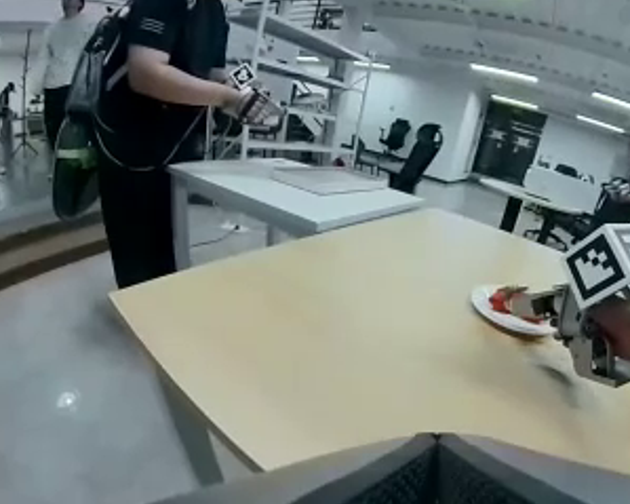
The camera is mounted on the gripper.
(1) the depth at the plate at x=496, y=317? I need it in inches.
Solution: 16.0 inches
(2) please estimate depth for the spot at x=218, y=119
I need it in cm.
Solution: 337.9 centimeters
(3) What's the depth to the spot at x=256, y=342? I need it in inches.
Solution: 14.0 inches
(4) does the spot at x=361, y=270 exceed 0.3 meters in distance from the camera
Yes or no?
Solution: yes
